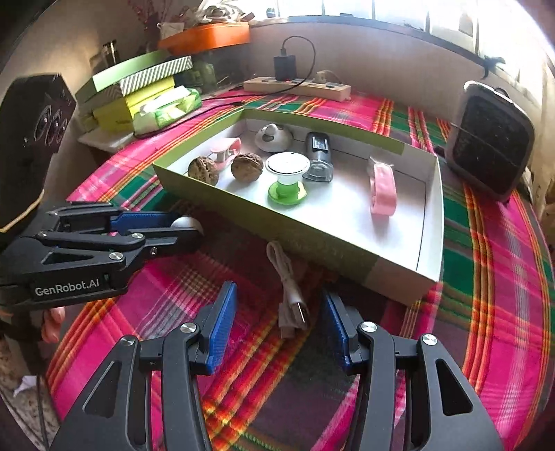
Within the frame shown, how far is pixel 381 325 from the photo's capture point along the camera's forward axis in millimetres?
109

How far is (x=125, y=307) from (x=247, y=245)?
10.7cm

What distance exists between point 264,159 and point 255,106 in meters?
0.215

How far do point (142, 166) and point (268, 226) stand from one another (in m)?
0.237

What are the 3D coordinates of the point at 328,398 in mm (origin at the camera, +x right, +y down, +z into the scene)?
(28, 89, 86)

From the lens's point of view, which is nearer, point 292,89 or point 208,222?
point 208,222

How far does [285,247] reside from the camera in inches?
5.65

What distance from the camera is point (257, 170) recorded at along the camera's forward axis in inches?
7.22

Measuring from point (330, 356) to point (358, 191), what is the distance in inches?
5.46

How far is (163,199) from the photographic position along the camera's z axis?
197 millimetres

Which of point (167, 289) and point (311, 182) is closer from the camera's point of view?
point (167, 289)

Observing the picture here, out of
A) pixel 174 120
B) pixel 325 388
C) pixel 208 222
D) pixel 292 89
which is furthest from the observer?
pixel 292 89

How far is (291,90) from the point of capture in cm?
39.6

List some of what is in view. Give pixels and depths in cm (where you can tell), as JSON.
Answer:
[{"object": "knob", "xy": [186, 222], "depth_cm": 14.0}, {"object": "white USB cable", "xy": [290, 295]}]

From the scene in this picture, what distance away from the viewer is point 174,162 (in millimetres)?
195

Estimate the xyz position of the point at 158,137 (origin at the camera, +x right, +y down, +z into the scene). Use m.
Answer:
(-0.210, -0.169, 0.311)

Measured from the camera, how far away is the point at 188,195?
6.69 inches

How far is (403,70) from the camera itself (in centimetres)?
33.8
